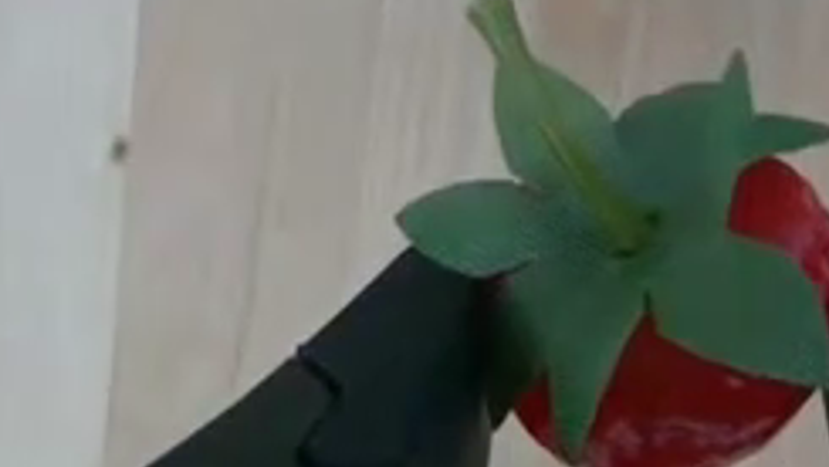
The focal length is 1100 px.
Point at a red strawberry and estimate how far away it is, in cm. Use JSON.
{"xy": [671, 326], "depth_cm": 8.0}
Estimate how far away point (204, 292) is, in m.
0.215
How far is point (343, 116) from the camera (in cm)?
20.8
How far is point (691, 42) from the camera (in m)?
0.204
